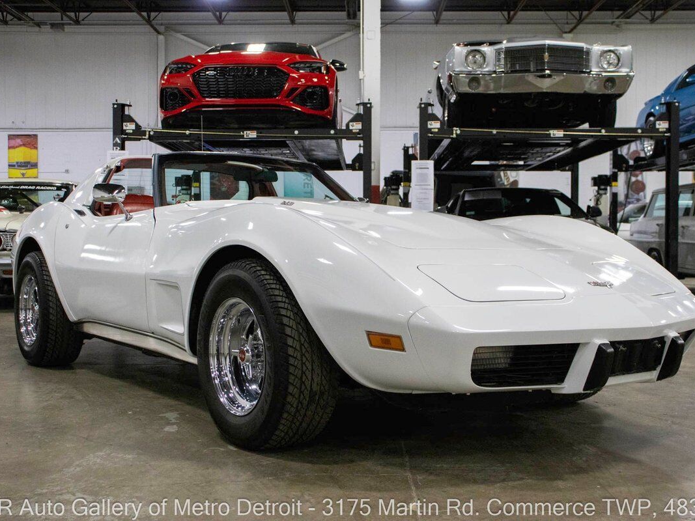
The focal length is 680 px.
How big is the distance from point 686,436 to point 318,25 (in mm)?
17473

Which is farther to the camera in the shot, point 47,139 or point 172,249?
point 47,139

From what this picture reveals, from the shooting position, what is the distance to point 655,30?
61.9ft

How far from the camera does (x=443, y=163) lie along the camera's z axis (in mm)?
10200

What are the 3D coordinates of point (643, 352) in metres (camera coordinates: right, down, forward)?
(0.95, 0.30, 2.19)

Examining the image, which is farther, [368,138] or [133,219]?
[368,138]

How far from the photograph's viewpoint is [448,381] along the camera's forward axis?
199cm

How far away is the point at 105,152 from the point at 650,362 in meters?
18.7

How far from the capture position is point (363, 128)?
6.57 meters

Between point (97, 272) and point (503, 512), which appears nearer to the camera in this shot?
point (503, 512)

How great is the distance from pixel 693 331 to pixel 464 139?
4745mm

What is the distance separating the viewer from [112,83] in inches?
740

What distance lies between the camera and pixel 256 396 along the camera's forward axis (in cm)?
245

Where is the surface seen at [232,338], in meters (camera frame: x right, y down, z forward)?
(-0.43, 0.29, 2.53)

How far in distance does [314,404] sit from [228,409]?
0.41m

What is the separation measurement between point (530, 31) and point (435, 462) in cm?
1832

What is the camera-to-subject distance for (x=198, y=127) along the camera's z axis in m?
6.74

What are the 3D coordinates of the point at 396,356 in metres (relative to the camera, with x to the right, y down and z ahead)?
(0.14, 0.28, 2.02)

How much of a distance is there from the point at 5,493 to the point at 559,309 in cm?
176

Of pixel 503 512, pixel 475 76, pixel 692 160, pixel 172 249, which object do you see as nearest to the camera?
pixel 503 512

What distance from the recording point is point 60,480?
2162 mm

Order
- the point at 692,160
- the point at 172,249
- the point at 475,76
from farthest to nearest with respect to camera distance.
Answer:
1. the point at 692,160
2. the point at 475,76
3. the point at 172,249

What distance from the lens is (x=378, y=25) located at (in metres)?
9.43
